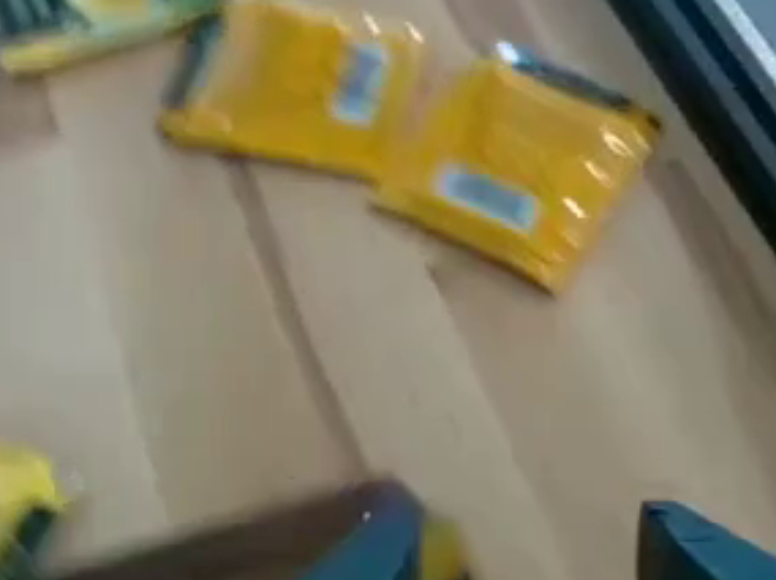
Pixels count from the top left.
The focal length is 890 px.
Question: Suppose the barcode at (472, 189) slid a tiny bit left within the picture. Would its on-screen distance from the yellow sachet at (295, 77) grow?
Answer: no

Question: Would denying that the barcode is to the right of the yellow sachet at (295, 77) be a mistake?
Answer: yes

